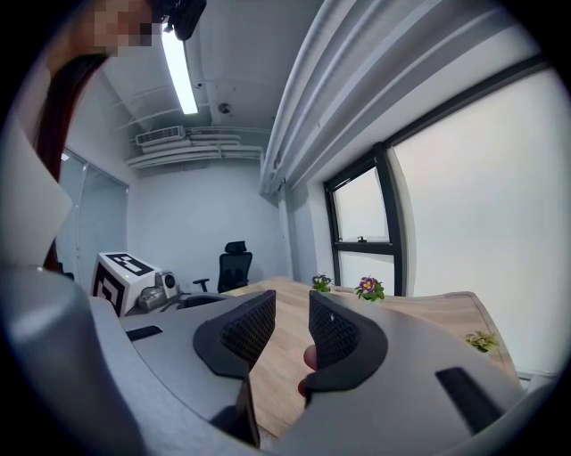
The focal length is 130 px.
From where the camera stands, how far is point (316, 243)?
5.595ft

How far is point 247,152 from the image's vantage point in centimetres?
238.5

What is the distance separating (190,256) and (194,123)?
254.6cm

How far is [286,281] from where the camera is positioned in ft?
3.486

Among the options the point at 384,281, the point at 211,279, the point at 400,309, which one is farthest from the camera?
the point at 211,279

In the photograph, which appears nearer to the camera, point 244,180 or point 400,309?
point 400,309

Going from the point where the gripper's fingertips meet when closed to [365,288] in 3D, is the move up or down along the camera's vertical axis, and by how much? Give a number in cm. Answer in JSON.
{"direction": "down", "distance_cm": 19.9}

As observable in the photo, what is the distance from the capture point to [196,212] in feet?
7.426

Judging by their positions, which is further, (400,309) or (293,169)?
(293,169)

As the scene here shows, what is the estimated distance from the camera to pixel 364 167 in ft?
3.755

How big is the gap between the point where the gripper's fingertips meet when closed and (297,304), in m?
0.668

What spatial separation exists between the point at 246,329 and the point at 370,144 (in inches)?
53.85

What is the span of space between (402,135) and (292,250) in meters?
2.141

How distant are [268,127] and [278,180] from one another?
1.342 metres

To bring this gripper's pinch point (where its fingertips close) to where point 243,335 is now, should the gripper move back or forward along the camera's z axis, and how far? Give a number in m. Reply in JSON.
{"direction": "back", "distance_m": 0.040}

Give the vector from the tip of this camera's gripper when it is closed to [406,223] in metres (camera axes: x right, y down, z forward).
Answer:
(0.907, -0.074, 0.756)

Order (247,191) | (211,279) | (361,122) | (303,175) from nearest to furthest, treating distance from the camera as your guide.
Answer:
(361,122), (303,175), (211,279), (247,191)

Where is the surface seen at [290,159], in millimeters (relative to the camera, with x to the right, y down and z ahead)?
(-6, -795, 1501)

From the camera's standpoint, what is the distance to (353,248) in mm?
1448

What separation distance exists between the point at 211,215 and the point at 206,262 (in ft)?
2.929

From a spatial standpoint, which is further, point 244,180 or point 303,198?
point 244,180

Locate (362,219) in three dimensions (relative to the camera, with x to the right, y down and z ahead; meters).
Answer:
(0.757, -0.076, 1.323)

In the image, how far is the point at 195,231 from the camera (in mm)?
2219

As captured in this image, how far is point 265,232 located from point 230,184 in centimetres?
121.0

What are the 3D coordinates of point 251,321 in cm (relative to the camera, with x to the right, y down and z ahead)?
(-2.6, 6.2, 7.5)

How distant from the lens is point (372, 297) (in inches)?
17.68

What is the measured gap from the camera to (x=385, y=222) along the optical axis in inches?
41.24
